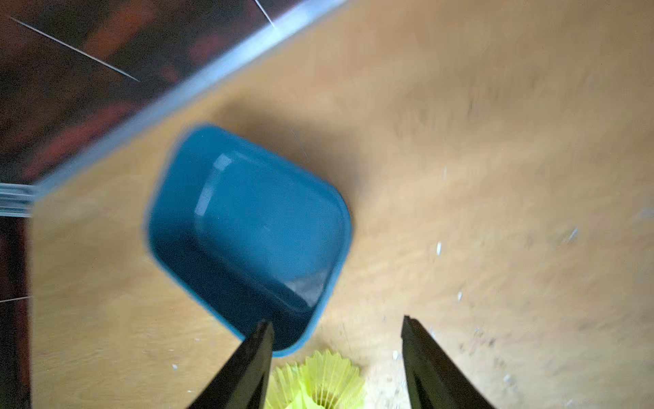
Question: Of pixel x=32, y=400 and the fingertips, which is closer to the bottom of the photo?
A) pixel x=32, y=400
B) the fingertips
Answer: A

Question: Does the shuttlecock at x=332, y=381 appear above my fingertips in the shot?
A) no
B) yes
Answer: A

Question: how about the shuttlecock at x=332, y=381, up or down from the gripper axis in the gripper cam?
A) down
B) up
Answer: A

